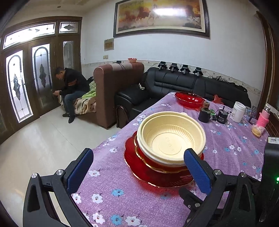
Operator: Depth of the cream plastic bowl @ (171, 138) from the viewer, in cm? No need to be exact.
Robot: 24 cm, roughly.
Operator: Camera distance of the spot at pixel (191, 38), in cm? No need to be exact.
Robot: Around 117 cm.
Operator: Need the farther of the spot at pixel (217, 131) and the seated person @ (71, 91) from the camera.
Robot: The seated person @ (71, 91) is the more distant one.
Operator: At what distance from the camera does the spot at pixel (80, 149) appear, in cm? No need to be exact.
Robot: Close to 118 cm.
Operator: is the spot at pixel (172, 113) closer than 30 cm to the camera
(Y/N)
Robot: Y
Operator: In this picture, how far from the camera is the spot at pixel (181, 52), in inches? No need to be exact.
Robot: It's roughly 54 in from the lens.
